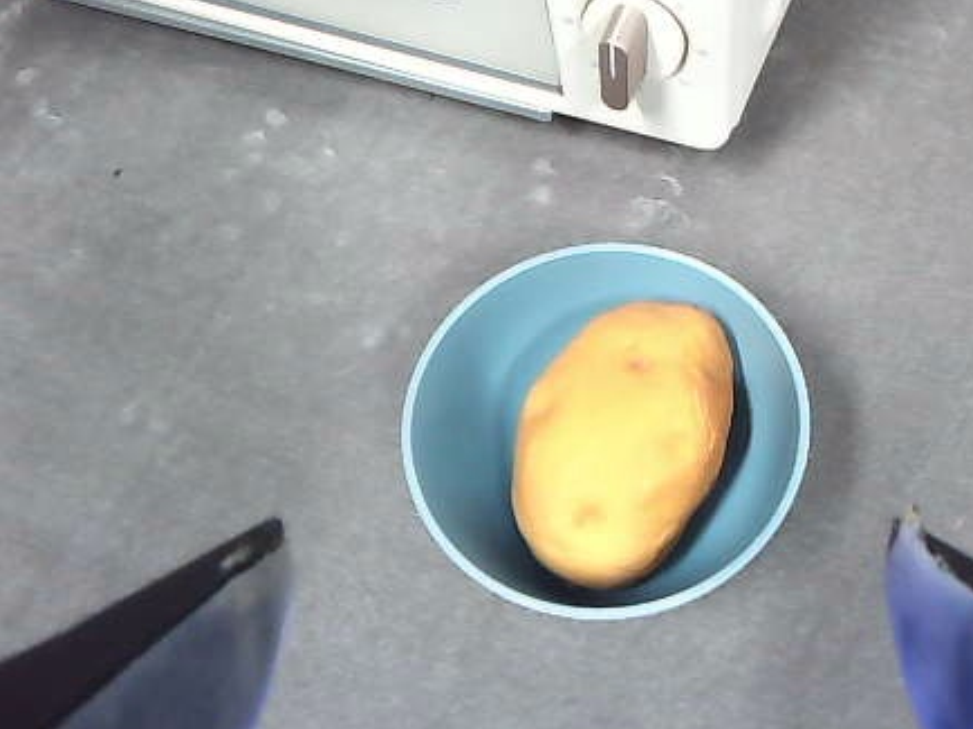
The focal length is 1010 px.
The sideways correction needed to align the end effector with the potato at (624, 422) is 0.011 meters right.
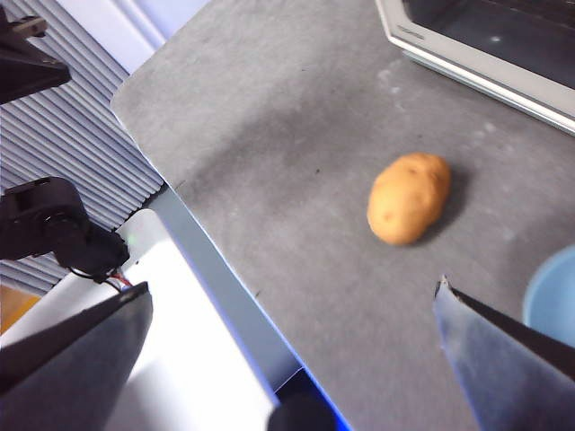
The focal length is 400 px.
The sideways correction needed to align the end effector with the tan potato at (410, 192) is 0.104 meters right.
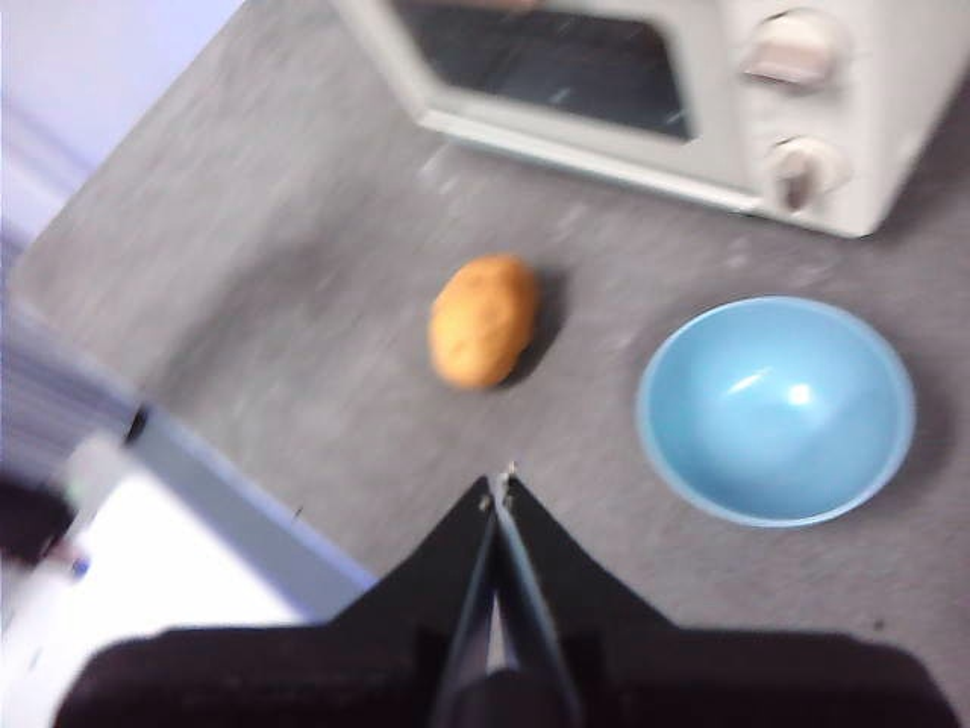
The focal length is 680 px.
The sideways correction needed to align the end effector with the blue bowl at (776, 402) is 0.157 meters right.
